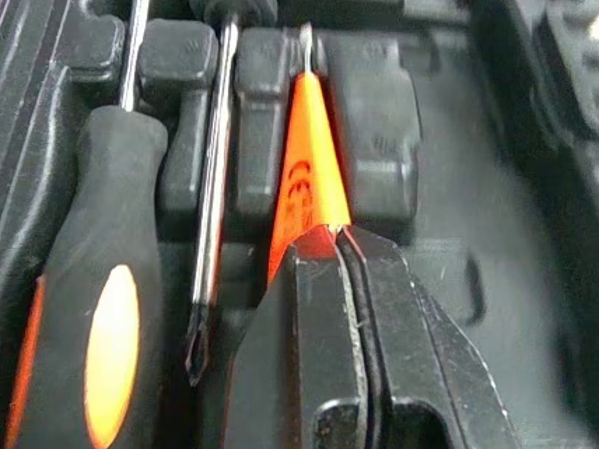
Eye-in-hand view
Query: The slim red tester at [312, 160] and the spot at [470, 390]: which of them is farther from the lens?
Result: The slim red tester at [312, 160] is more distant.
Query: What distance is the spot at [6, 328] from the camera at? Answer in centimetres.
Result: It's 9.0 cm away.
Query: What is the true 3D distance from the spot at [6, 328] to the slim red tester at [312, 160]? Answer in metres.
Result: Straight line: 0.063 m.
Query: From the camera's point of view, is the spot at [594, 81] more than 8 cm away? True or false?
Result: True
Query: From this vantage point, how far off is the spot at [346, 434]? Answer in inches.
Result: That's 2.3 in.
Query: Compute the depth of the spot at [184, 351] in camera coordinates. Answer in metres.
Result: Maybe 0.104 m.
